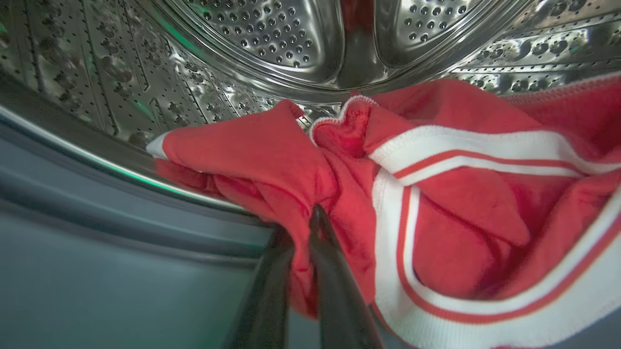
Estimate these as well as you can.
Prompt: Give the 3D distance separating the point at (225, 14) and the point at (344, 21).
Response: 6.1 inches

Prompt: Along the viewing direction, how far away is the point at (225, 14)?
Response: 11.8 inches

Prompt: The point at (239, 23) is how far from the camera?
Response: 11.8 inches

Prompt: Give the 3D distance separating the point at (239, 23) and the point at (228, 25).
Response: 0.6 inches

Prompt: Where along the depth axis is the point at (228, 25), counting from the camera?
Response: 11.9 inches

